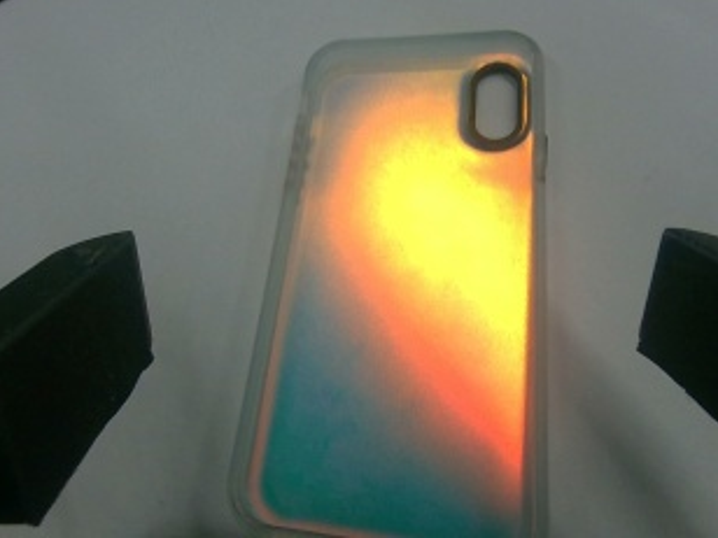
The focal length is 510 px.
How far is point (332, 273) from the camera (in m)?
0.147
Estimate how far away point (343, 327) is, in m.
0.141
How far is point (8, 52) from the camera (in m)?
0.208
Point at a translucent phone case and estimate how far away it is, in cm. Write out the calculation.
Position in the image: (413, 294)
Opposite edges: (266, 285), (544, 285)
Size in pixels = 544 - 266 = 278 px
Real size ~ 7.8 cm
Depth = focal length * real size / size in pixels = 510 * 7.8 / 278 = 14.3 cm
